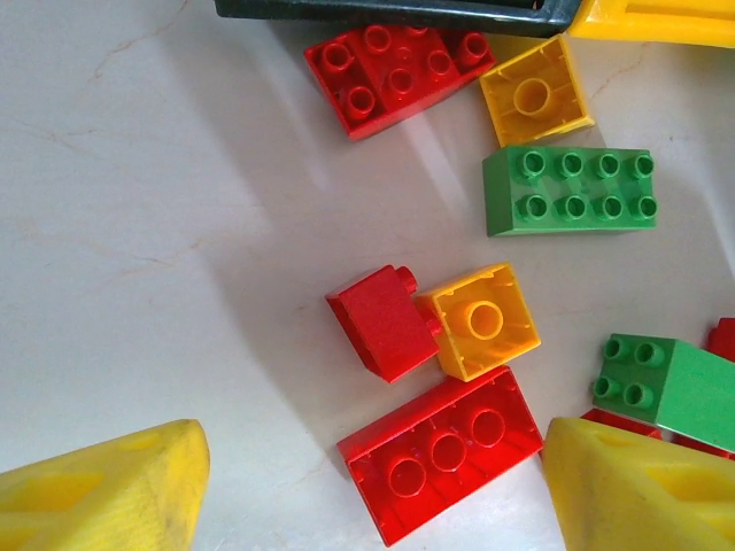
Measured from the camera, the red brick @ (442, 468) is 14.7 centimeters away.
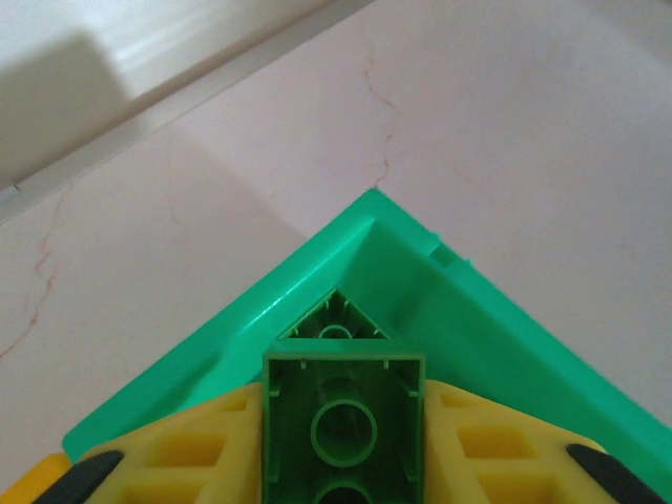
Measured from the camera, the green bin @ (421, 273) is 14.1 centimeters away.
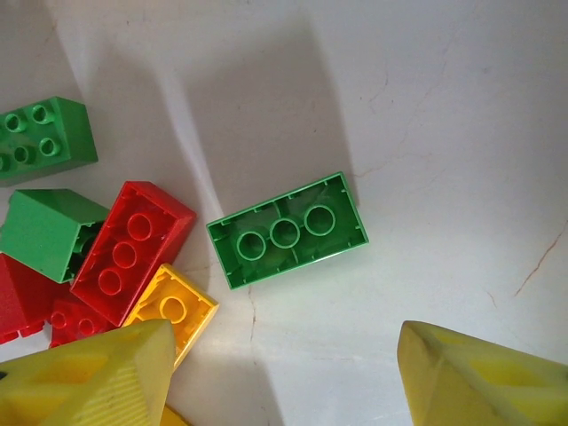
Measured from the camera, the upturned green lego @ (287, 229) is 15.2 centimeters away.
